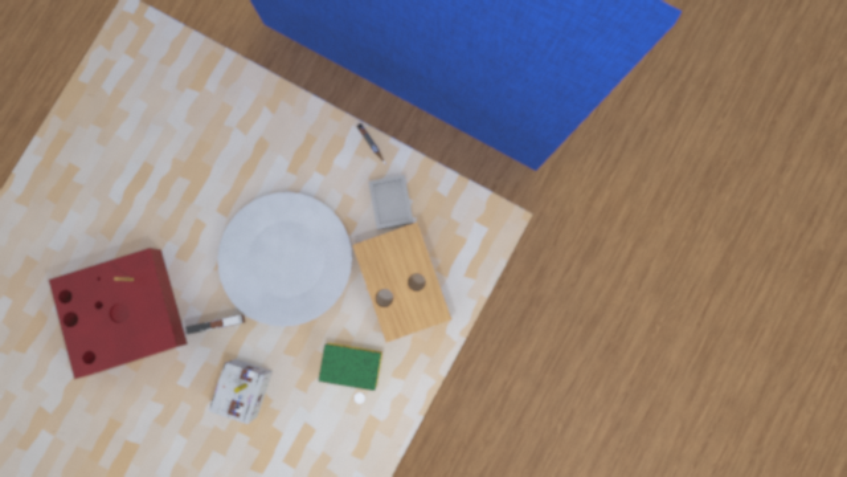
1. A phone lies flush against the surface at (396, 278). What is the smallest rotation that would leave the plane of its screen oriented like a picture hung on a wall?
about 90°
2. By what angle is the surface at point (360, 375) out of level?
about 0°
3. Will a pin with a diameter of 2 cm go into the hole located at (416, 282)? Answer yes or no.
yes
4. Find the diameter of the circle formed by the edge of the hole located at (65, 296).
about 3 cm
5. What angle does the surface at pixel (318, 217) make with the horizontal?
about 13°
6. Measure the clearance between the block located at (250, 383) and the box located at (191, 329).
about 7 cm
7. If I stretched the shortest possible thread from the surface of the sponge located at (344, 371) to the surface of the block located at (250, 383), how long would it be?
about 10 cm
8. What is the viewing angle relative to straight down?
about 5°
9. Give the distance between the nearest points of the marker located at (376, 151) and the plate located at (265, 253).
about 14 cm
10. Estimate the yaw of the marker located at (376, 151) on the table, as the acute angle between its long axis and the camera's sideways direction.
about 56°
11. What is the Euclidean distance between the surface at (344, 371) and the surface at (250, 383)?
about 18 cm
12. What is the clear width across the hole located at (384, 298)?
about 4 cm
